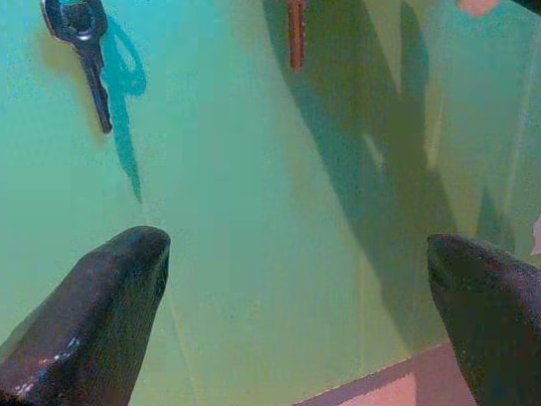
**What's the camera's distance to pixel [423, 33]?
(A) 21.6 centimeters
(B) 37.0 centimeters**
(A) 21.6 centimeters

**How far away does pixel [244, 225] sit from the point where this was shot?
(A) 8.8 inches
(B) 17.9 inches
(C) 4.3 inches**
(A) 8.8 inches

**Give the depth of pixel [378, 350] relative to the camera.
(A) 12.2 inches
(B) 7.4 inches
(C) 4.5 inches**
(A) 12.2 inches

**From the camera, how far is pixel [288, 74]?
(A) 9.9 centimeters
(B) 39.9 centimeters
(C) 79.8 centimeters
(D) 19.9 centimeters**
(D) 19.9 centimeters

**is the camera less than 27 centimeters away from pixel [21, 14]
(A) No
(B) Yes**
(B) Yes

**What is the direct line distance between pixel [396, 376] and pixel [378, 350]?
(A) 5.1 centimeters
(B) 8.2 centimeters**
(A) 5.1 centimeters

